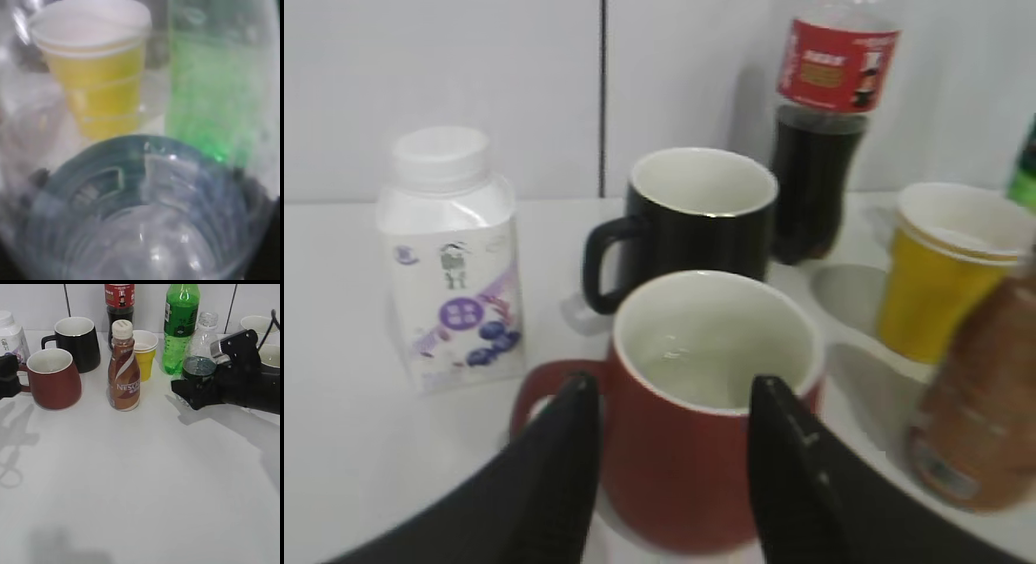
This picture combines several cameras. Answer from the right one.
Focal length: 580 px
Prompt: I want to touch the red cup near [706, 469]. How should I move, in my own frame, in centimetres?
Response: 1.2 to the right, 5.1 down, 4.9 forward

